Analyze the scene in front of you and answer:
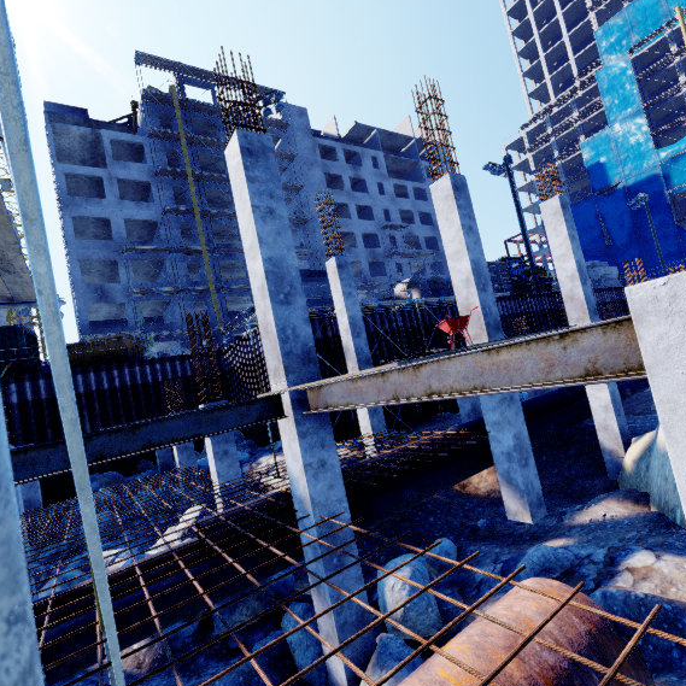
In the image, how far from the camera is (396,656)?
535 centimetres

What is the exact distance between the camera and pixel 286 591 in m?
7.64

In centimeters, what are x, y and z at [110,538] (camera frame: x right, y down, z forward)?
(-848, 713, 1388)

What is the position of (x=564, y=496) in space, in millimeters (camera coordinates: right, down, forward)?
(6898, 4775, 11827)

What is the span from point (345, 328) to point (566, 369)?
10.4 m

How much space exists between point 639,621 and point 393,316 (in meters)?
16.2

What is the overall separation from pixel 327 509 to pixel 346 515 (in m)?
0.36

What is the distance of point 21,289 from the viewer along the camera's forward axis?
331 cm

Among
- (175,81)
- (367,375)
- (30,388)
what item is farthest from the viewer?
(175,81)

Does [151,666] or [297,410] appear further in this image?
[151,666]

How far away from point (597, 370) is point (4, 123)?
3.04 meters

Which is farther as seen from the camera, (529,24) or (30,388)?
(529,24)

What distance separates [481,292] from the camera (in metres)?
8.74

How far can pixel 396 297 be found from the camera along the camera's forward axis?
22.3m

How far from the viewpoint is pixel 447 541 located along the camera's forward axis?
8450mm

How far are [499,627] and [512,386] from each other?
2.00m

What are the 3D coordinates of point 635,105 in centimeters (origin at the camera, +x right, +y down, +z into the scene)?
(3915, -3167, 5239)

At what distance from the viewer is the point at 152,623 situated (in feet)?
19.2

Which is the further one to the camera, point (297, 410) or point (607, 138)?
point (607, 138)

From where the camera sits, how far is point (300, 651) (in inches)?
243

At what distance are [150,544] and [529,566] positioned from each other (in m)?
11.9

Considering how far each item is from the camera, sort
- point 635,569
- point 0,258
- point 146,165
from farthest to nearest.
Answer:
point 146,165 → point 635,569 → point 0,258

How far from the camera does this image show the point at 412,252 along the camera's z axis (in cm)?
5450
